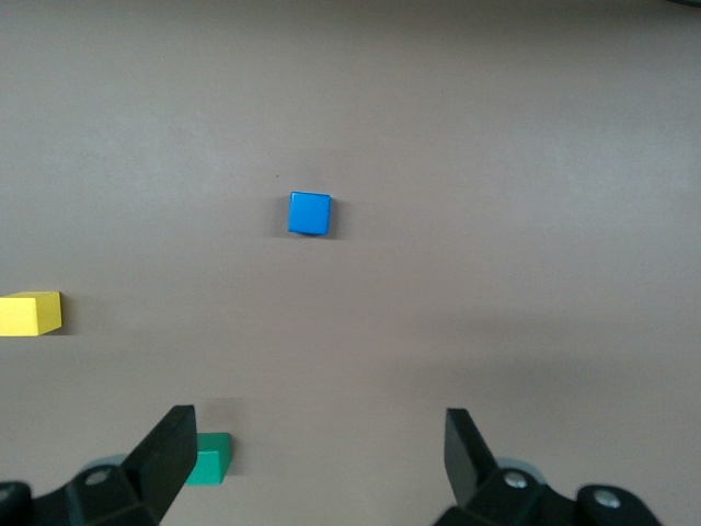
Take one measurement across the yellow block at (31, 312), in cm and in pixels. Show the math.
Actual size ≈ 5.4 cm
Opposite edges: (31, 292), (31, 335)
Size in pixels = 335 - 292 = 43 px
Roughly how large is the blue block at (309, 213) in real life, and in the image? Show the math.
Actual size ≈ 5.2 cm
Opposite edges: (289, 212), (330, 215)
Size in pixels = √((330 - 289)² + (215 - 212)²) = 41 px
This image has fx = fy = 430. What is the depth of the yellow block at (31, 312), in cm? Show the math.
Depth = focal length · actual size / size in pixels = 430 · 5.4 / 43 = 54.0 cm
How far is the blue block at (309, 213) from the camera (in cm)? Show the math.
Depth = focal length · actual size / size in pixels = 430 · 5.2 / 41 = 54.5 cm
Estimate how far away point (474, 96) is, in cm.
56.8
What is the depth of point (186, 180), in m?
0.57
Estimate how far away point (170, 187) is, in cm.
56.7
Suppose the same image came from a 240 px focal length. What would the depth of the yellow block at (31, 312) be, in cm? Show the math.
Depth = focal length · actual size / size in pixels = 240 · 5.4 / 43 = 30.1 cm
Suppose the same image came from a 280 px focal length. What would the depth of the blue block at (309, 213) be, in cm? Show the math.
Depth = focal length · actual size / size in pixels = 280 · 5.2 / 41 = 35.5 cm
